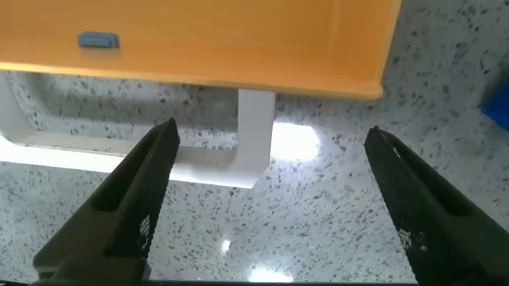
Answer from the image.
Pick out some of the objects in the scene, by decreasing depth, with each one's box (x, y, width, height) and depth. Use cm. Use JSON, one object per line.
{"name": "white plastic frame", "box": [0, 74, 275, 114], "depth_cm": 13.0}
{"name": "blue object", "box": [481, 82, 28, 48], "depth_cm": 11.9}
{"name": "blue object", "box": [78, 31, 41, 17], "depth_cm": 11.5}

